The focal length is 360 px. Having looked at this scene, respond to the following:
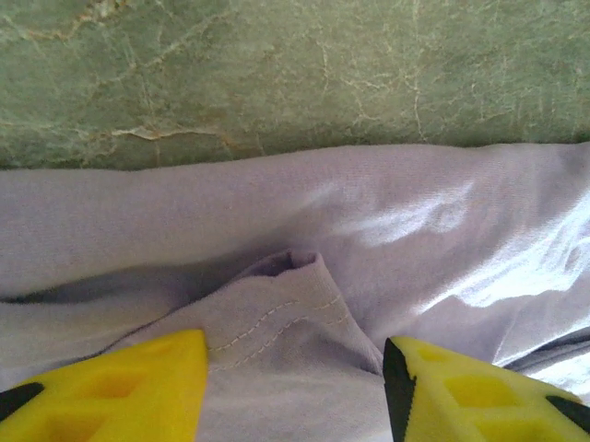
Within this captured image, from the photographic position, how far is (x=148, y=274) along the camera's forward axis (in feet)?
0.285

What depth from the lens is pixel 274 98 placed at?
0.297 feet

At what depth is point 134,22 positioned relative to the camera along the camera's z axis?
2.94 inches

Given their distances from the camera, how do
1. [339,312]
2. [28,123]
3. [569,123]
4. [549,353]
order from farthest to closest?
[549,353], [569,123], [339,312], [28,123]

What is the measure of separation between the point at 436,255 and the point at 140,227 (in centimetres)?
8.6

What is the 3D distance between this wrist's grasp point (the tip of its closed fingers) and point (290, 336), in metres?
0.007

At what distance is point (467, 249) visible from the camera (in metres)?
0.114

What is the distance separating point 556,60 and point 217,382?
0.140 metres

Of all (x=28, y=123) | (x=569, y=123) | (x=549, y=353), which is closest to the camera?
(x=28, y=123)

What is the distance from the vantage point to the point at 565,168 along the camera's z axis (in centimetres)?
12.1

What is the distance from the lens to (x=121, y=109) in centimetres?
8.1

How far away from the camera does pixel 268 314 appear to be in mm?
95

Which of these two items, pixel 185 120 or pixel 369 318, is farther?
pixel 369 318

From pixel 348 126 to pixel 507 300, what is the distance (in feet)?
0.335

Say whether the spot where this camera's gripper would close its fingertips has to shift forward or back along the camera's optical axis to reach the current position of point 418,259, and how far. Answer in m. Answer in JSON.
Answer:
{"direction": "forward", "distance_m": 0.018}

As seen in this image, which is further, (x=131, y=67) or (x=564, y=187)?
(x=564, y=187)

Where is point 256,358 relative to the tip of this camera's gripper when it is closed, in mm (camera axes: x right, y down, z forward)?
(-10, 2, 4)

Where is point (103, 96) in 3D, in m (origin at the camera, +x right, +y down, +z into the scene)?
(-0.041, -0.028, 0.079)

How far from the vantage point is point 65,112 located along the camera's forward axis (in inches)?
3.07

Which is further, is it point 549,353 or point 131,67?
point 549,353

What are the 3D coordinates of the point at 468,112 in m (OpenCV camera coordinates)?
(0.055, -0.034, 0.111)

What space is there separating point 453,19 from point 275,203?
69 mm

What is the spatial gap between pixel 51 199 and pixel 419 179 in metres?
0.088

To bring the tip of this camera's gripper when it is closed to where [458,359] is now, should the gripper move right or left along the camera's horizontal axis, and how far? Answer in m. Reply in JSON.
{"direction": "right", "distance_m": 0.034}

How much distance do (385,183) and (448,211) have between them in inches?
1.00

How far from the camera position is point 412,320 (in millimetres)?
122

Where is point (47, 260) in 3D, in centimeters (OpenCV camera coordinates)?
(-5.0, 0.8, 7.4)
